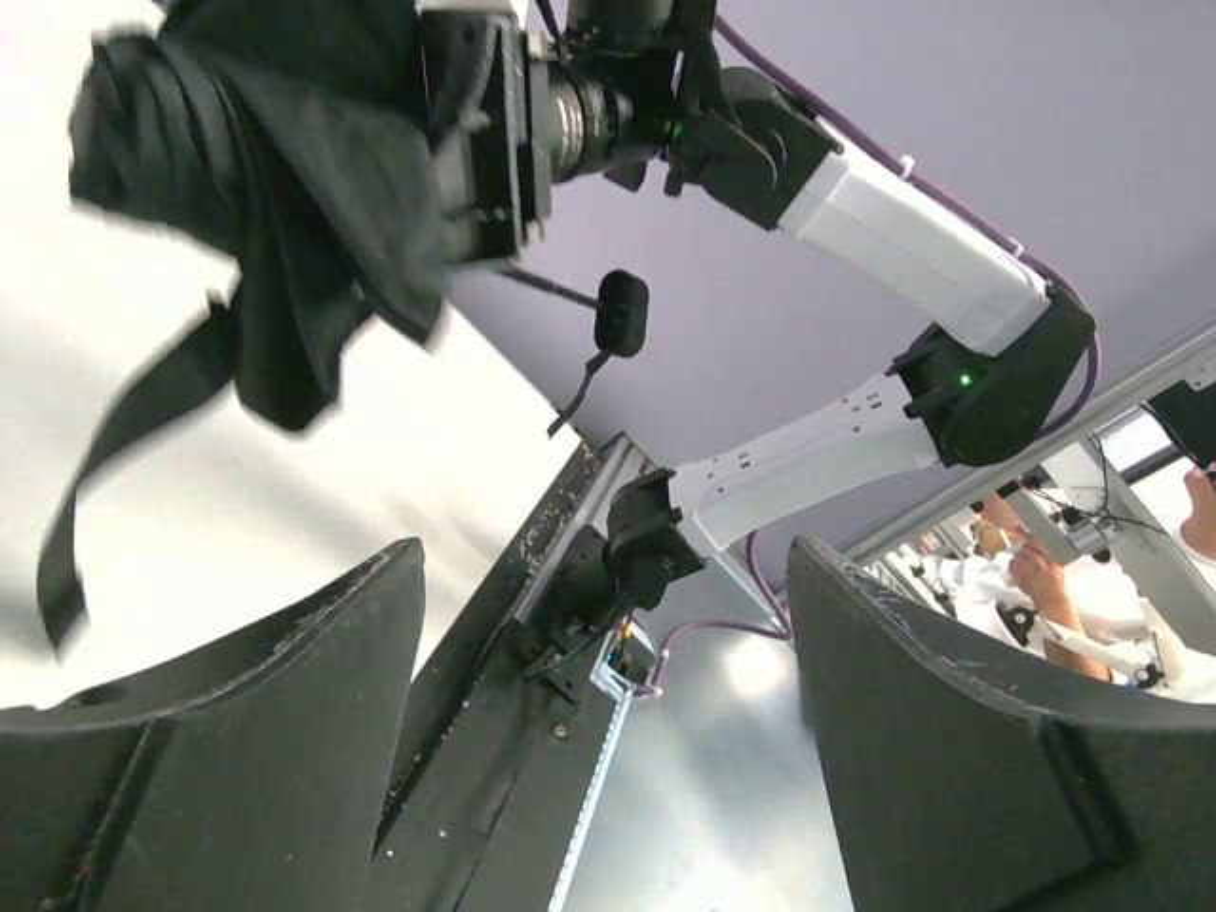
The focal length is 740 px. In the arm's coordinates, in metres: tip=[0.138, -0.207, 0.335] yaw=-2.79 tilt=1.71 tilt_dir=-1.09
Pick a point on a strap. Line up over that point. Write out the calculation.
Strap: at (183, 380)
Where the gripper would land: below the image
Offset right in the image ≈ -0.087 m
Offset up in the image ≈ 0.133 m
Image right, in the arm's axes = (cos(yaw), sin(yaw)) = (cos(-2.79), sin(-2.79)) = (-0.939, -0.344)
Image up, in the arm's axes = (-sin(yaw), cos(yaw)) = (0.344, -0.939)
Move = offset right * image right + offset up * image up = -0.087 * (-0.939, -0.344) + 0.133 * (0.344, -0.939) = (0.127, -0.095) m
Goal = tip + move = (0.138, -0.207) + (0.127, -0.095) = (0.265, -0.302) m
Length of the move = sqrt(0.127^2 + (-0.095)^2) = 0.159 m
Lined up to begin with (within 0.02 m)? 0.159 >= 0.02, so no
